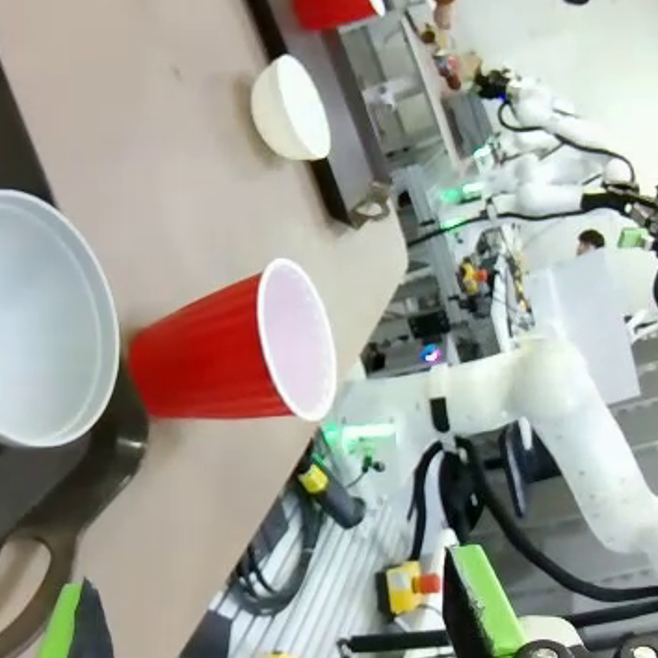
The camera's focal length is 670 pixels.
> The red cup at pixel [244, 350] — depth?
Roughly 0.359 meters from the viewpoint.
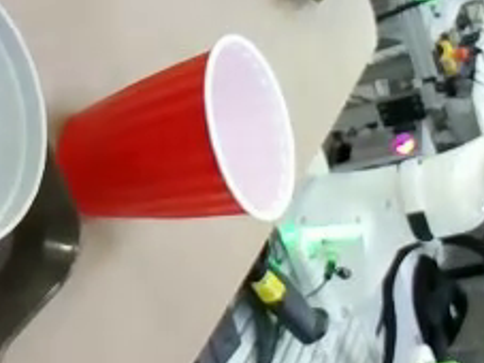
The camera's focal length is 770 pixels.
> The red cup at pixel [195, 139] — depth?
Roughly 0.358 meters from the viewpoint.
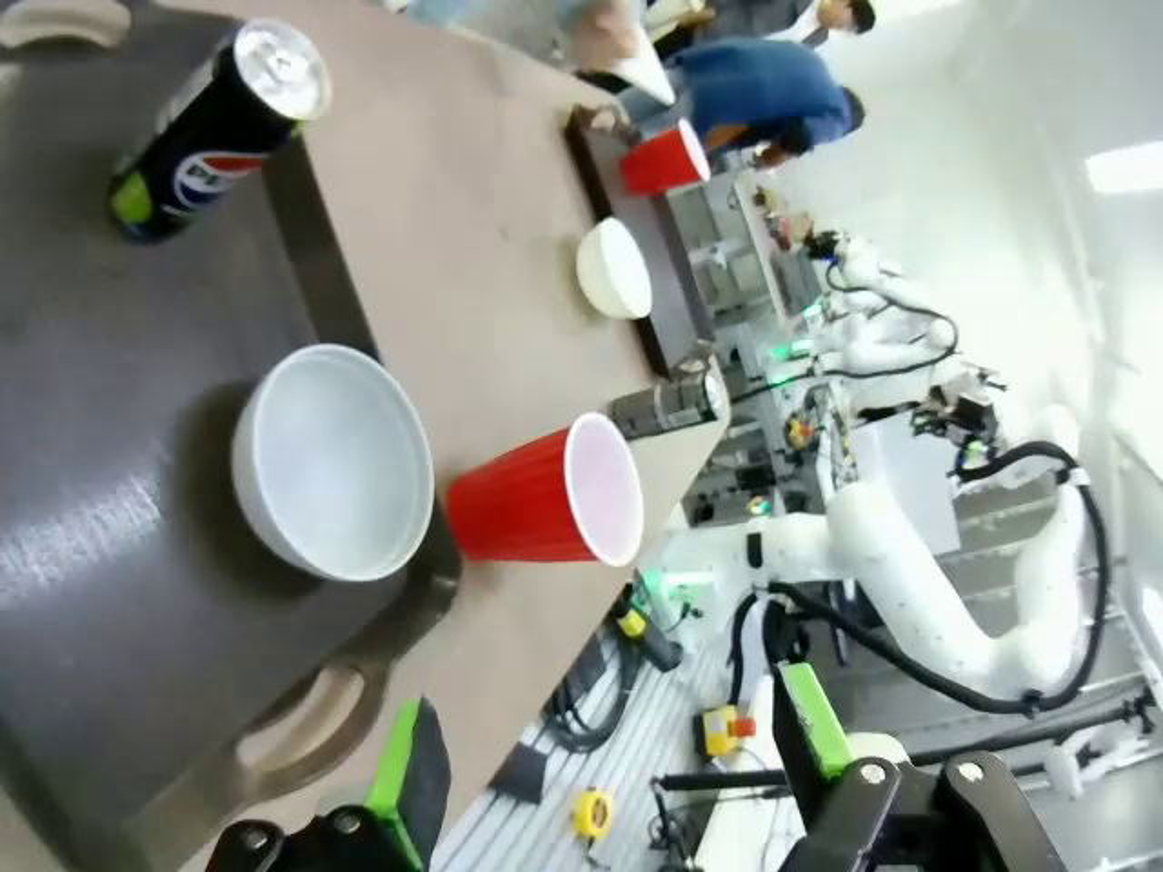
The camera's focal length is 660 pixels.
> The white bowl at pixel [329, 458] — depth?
Roughly 0.322 meters from the viewpoint.
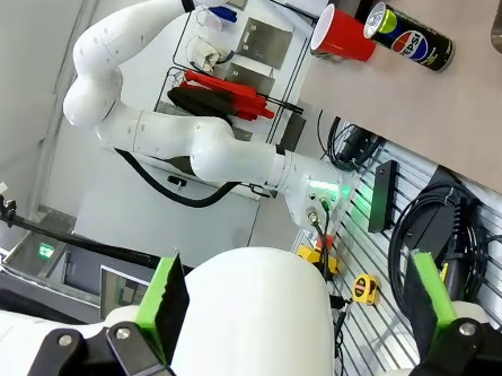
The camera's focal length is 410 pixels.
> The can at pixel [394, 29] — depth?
Roughly 0.477 meters from the viewpoint.
